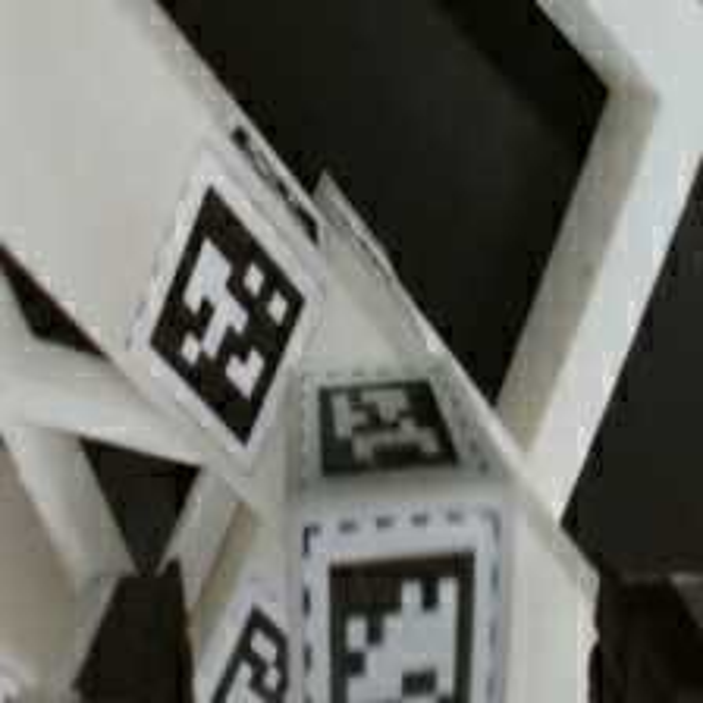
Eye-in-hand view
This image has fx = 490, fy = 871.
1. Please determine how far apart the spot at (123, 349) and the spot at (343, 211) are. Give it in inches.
about 3.5 in
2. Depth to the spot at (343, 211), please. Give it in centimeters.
about 17.1 cm
